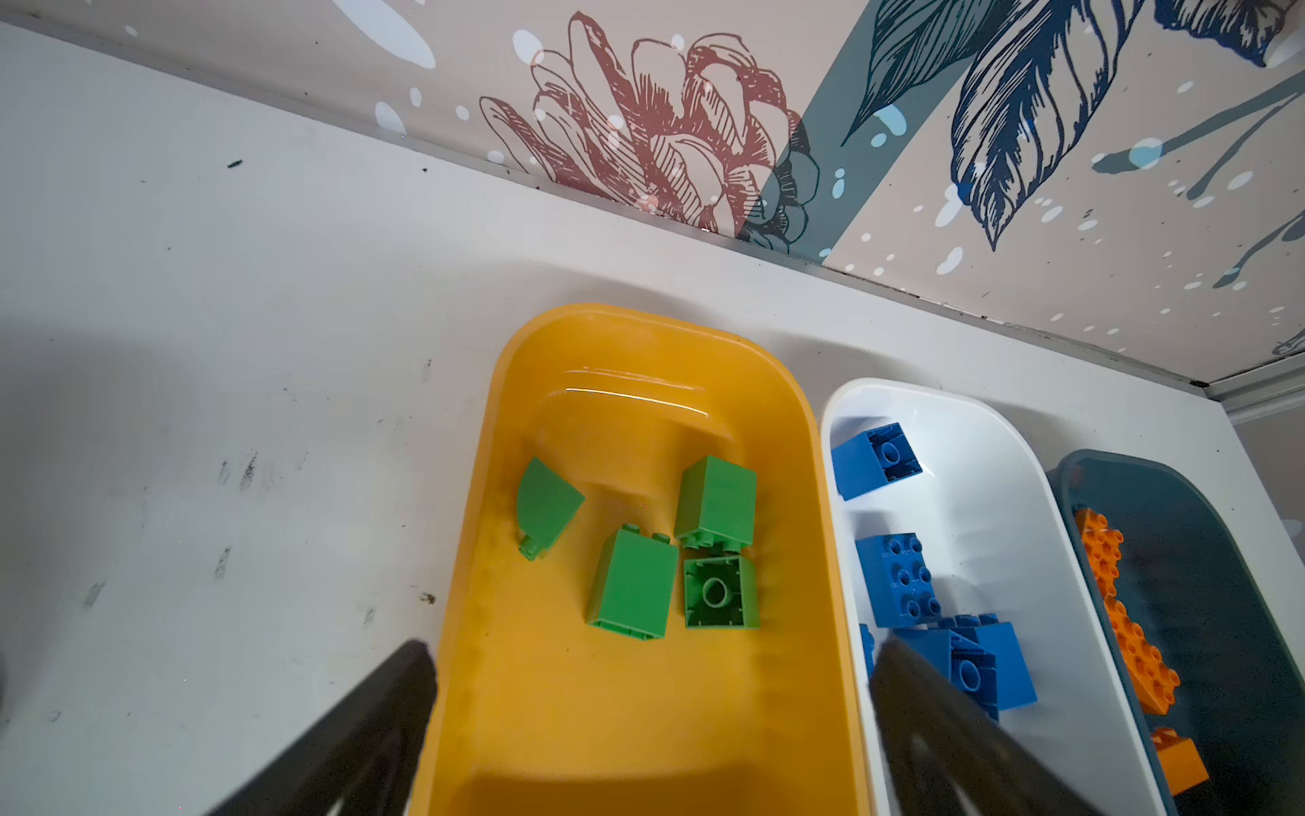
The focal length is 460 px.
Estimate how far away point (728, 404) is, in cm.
28.0
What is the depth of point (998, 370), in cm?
41.7
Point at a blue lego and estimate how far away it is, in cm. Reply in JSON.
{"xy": [877, 457], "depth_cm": 28.1}
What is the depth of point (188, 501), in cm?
19.9
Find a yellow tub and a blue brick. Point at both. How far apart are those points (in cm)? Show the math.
Yellow tub: pixel (582, 721), depth ≈ 21.0 cm
Blue brick: pixel (985, 630), depth ≈ 26.1 cm
Gap across the image ≈ 22.3 cm
Depth gap = 26.1 - 21.0 = 5.1 cm
Total distance = √(gap across the image² + depth gap²) = √(22.3² + 5.1²) = 22.9 cm
